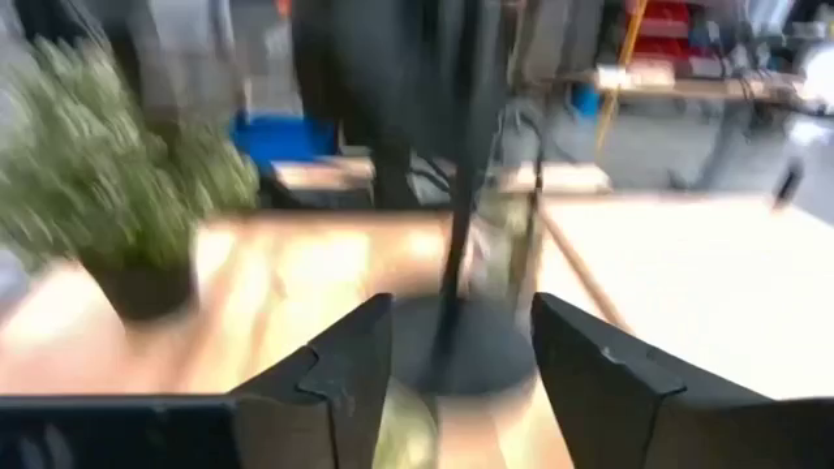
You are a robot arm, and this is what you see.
Where in the image do you see a plant, and how far from the camera (in mm)?
=> x=117, y=196, 280 mm
